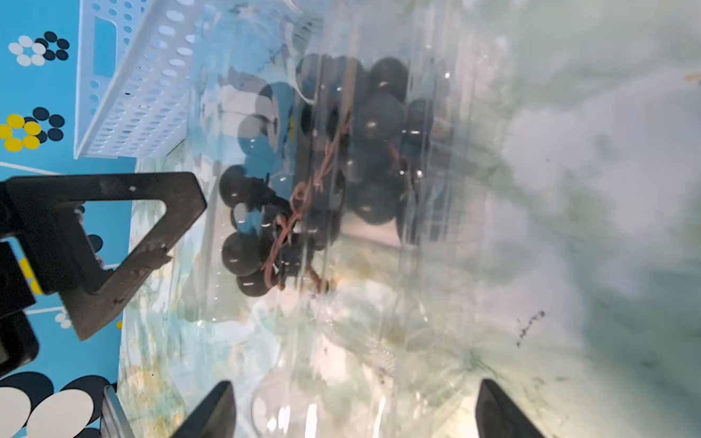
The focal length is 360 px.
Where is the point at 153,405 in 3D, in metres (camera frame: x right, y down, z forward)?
(-0.213, 0.187, 0.389)

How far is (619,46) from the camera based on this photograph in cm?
10.6

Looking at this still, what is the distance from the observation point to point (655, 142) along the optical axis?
0.330 ft

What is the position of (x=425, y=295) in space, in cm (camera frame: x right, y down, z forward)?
(3.2, 3.0, 15.1)

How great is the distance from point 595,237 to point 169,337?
0.38 metres

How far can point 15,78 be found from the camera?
1.471 feet

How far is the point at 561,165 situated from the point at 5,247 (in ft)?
0.68

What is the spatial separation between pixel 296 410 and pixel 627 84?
0.21 m

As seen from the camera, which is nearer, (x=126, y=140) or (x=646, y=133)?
(x=646, y=133)

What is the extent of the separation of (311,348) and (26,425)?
573mm

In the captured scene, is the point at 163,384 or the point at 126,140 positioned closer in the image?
the point at 126,140

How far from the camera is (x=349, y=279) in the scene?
18.3 cm

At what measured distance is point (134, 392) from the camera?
1.467 ft

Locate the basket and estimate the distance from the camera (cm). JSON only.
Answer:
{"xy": [136, 69], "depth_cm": 22.4}

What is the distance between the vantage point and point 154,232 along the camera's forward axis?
138 millimetres

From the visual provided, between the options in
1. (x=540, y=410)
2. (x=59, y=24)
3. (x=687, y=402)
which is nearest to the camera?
(x=687, y=402)

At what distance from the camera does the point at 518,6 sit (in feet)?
0.42

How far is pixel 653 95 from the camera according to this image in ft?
0.33
